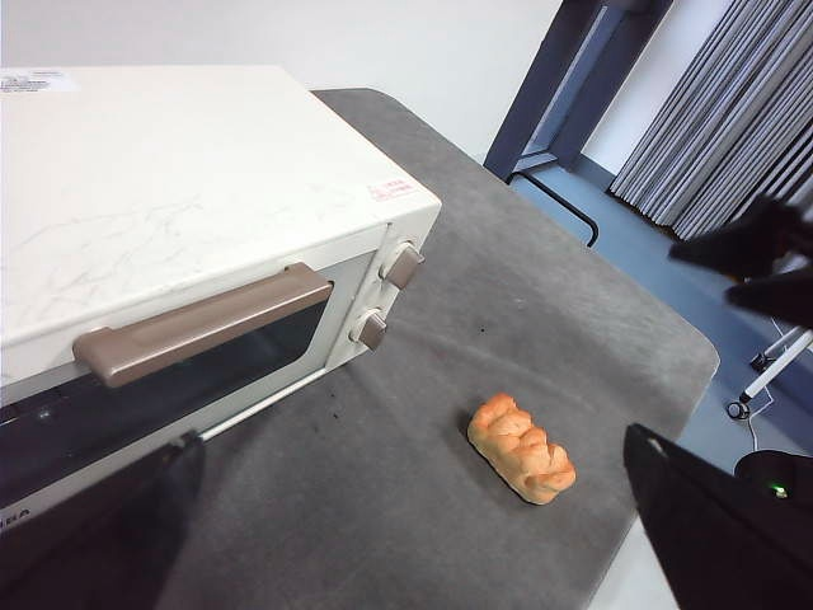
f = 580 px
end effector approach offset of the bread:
12.7 inches.
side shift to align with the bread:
Right: 4.2 inches.
